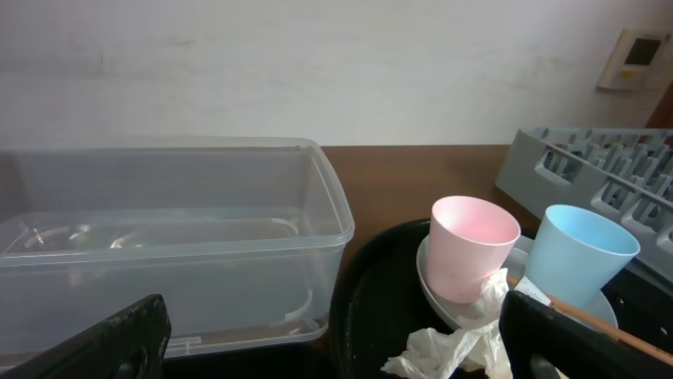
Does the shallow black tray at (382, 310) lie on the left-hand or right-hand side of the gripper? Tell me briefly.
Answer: Going by the photo, right.
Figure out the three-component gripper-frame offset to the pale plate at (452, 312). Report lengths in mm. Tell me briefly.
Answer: Estimate: 108 mm right, 169 mm down and 165 mm forward.
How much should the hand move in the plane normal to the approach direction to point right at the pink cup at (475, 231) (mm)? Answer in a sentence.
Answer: The sideways and vertical offset from the gripper's axis to the pink cup at (475, 231) is 139 mm right and 114 mm down.
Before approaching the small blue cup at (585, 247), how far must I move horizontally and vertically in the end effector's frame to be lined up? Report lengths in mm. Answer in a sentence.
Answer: The sideways and vertical offset from the gripper's axis to the small blue cup at (585, 247) is 216 mm right and 102 mm down.
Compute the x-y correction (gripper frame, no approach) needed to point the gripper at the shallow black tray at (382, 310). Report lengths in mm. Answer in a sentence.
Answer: To line the gripper up with the shallow black tray at (382, 310) in its own frame, it should move 43 mm right and 169 mm down.
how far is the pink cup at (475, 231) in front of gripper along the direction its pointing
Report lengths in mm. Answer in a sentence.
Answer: It's 218 mm.
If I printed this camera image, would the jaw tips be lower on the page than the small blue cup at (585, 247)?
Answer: Yes.
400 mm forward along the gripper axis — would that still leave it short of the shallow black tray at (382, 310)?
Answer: No
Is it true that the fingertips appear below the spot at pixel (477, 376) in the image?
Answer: No.
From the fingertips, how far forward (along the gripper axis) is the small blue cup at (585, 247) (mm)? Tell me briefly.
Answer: 172 mm forward.
